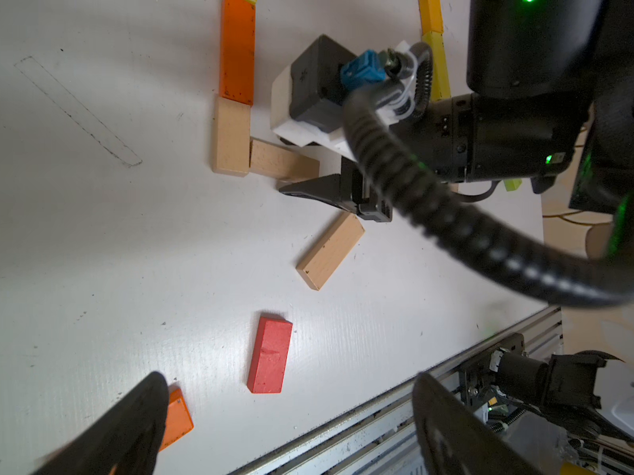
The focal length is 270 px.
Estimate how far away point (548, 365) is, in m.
0.385
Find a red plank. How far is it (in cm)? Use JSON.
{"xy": [268, 355], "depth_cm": 24.0}
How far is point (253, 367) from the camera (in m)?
0.239
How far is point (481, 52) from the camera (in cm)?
14.9
